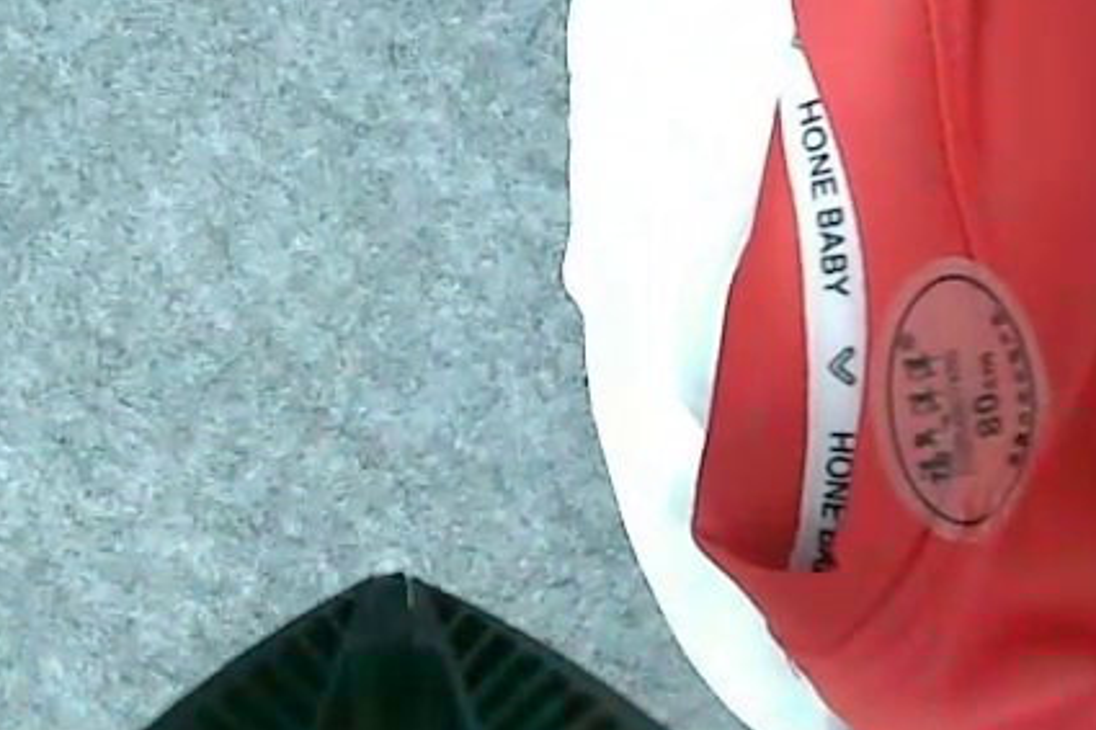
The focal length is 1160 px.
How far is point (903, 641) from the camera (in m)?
0.158
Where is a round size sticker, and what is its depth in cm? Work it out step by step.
Position in the image: (960, 375)
Opposite edges: (961, 261), (961, 535)
Size in pixels = 535 - 261 = 274 px
True size ≈ 3.6 cm
Distance from the camera = focal length × true size / size in pixels = 1160 × 3.6 / 274 = 15.2 cm
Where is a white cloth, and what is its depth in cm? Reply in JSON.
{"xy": [679, 14], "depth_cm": 17.8}
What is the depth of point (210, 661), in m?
0.236
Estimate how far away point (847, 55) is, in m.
0.148
